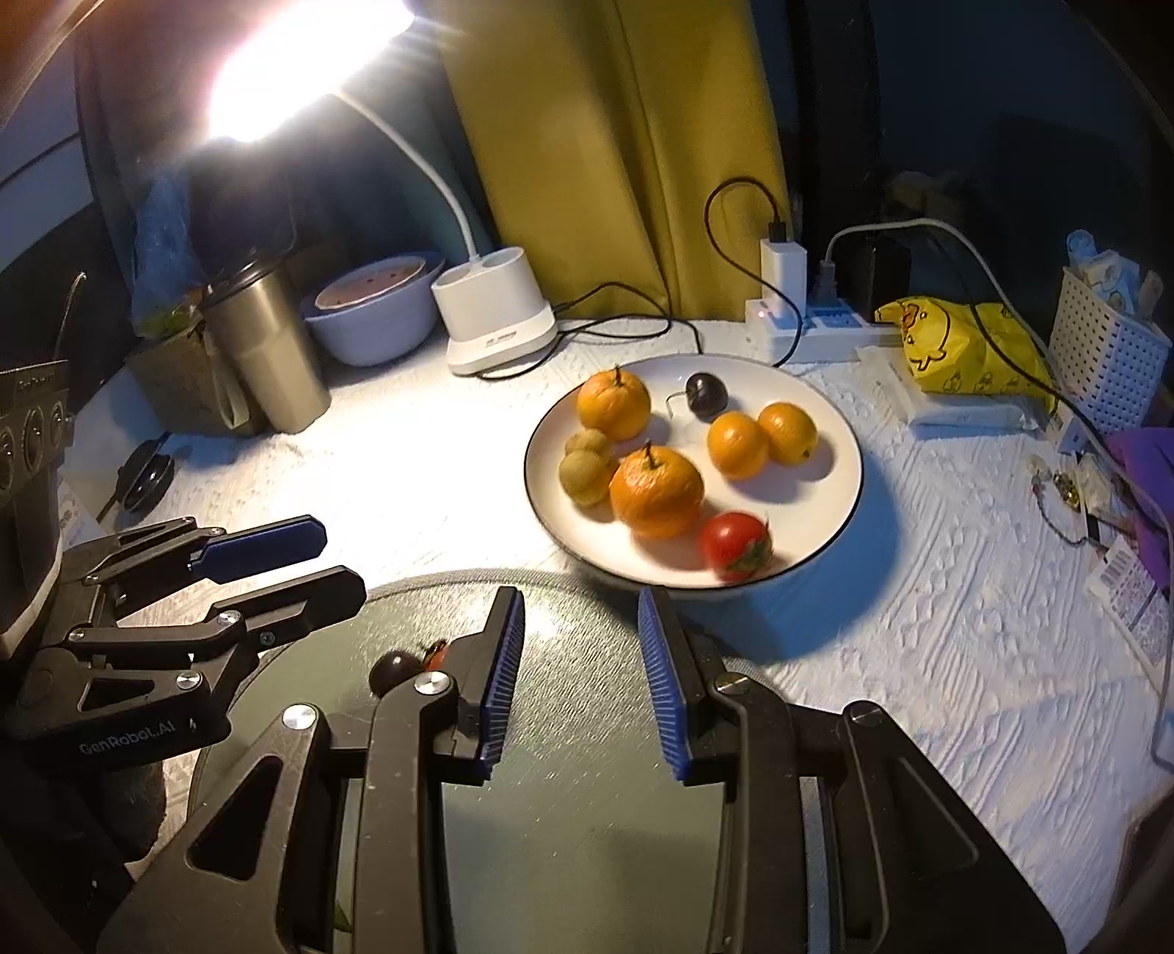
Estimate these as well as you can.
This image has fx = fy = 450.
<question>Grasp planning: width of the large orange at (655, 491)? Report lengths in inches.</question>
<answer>Roughly 1.7 inches.</answer>
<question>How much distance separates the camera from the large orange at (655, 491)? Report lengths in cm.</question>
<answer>Roughly 19.5 centimetres.</answer>
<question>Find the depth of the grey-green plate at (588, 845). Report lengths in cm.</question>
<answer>Roughly 12.3 centimetres.</answer>
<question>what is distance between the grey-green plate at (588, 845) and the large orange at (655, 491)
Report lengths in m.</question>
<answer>Roughly 0.148 metres.</answer>
